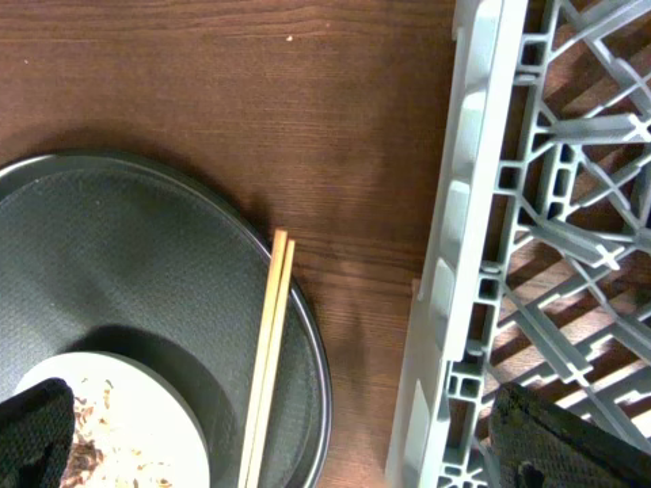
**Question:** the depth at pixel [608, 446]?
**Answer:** around 7.1 centimeters

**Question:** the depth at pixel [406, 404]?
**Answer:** around 29.0 centimeters

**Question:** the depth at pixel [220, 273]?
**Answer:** around 31.6 centimeters

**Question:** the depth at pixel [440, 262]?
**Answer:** around 23.1 centimeters

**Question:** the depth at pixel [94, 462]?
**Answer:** around 35.1 centimeters

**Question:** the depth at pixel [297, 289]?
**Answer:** around 29.3 centimeters

